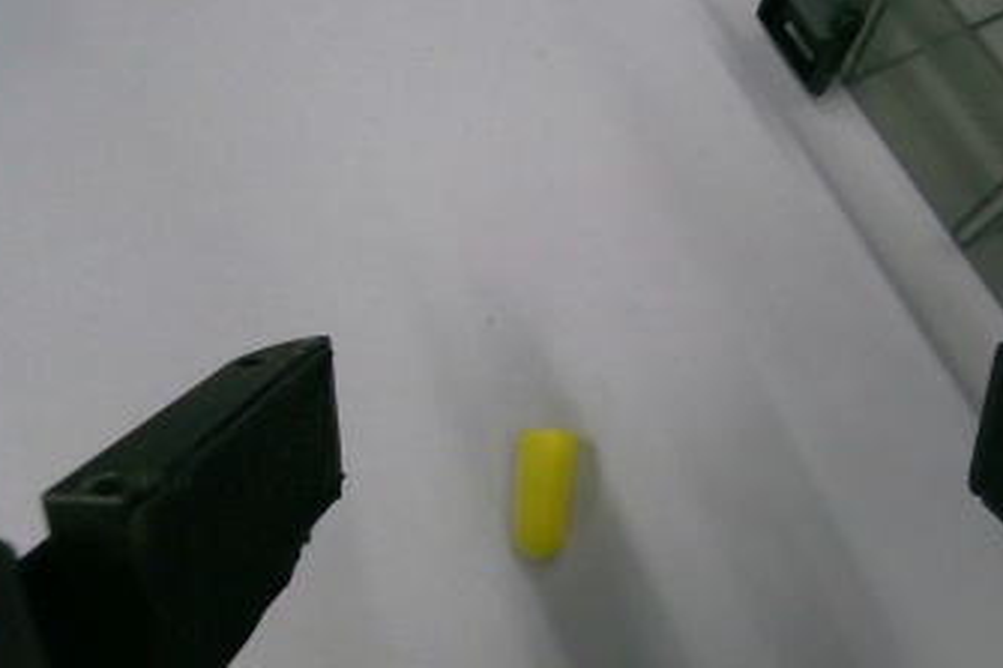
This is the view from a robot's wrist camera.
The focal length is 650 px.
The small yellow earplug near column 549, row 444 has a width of 1 centimetre.
